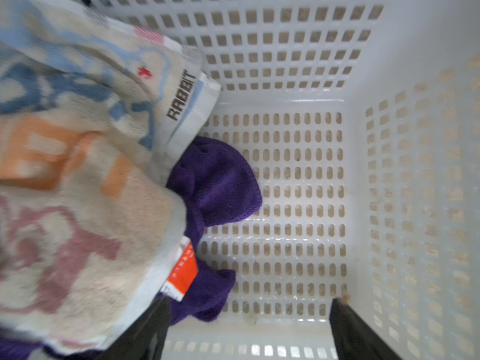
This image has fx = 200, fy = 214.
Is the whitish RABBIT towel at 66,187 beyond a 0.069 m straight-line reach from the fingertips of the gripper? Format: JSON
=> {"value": true}
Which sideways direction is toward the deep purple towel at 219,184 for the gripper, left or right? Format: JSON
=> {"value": "left"}
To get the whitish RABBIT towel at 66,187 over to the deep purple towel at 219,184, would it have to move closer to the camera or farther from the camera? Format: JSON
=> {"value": "farther"}
